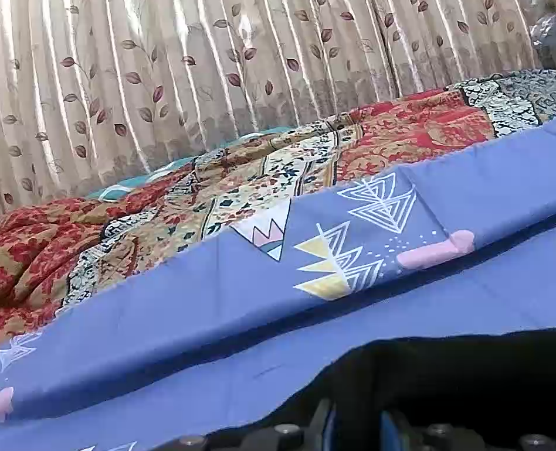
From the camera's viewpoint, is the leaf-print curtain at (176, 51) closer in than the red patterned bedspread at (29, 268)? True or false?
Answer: False
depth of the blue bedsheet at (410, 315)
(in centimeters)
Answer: About 37.1 cm
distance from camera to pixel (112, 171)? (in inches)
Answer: About 46.5 in
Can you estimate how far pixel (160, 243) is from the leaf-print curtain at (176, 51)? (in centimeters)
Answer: About 73.7 cm
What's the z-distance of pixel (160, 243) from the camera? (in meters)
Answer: About 0.596 m
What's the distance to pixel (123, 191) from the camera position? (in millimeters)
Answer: About 1100 mm
